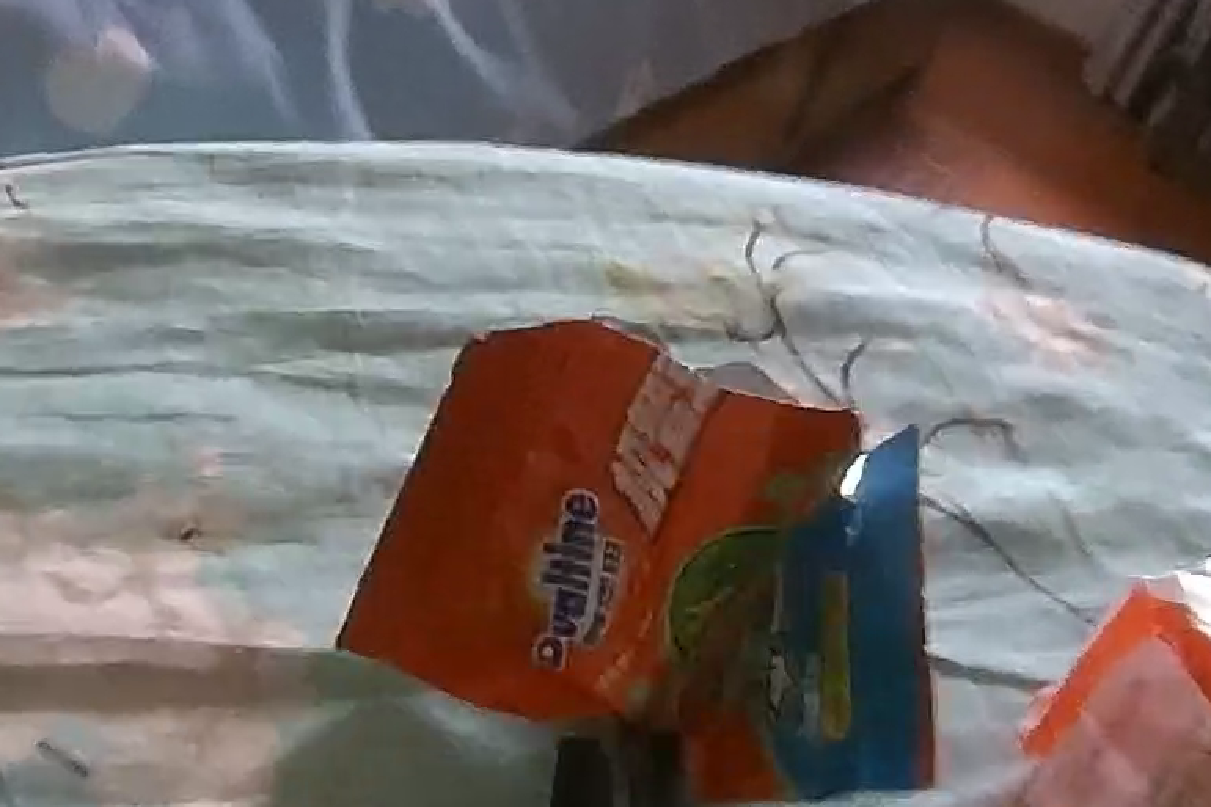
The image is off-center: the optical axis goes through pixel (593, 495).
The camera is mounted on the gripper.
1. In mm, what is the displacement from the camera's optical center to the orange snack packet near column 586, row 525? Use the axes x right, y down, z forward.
-3, 0, 100
